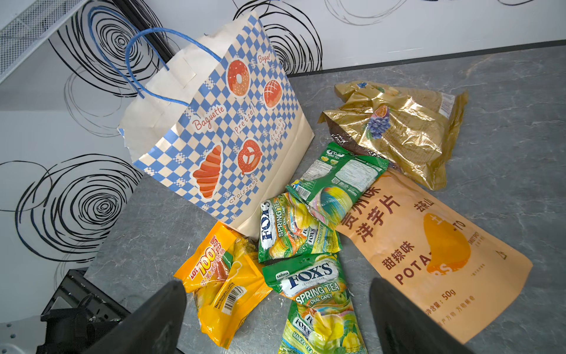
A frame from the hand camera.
Operator: Someone says the green snack pack at 340,175 is nearer to the camera than the orange-tan pouch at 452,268. Are they right?
Robot: No
Operator: If a laser pointer's dot moved from the orange-tan pouch to the green snack pack at 340,175 on a screen displaying this picture, would it travel left or right?
Robot: Left
Operator: If this image were mirrored left-to-right, would the green snack pack at 340,175 then be to the left or right of the orange-tan pouch?
Robot: Right
Operator: Is it true that the gold foil pack at 401,124 is anywhere but the right half of the image?
Robot: No
Operator: Suppose the gripper picks items starting from the bottom of the frame and working up. Which of the gold foil pack at 401,124 or the orange-tan pouch does it pick second?
Robot: The gold foil pack
Operator: Relative to the gold foil pack at 401,124, is a leftward gripper move in the camera view a move away from or toward it?
Robot: Away from
